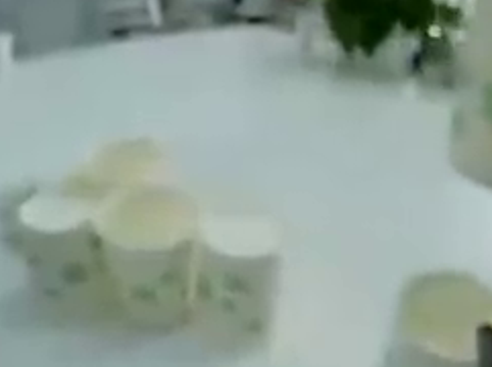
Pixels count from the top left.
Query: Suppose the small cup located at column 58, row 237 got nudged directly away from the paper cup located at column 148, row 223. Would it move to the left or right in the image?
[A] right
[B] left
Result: B
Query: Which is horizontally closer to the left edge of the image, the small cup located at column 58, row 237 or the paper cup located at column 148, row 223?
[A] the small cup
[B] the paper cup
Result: A
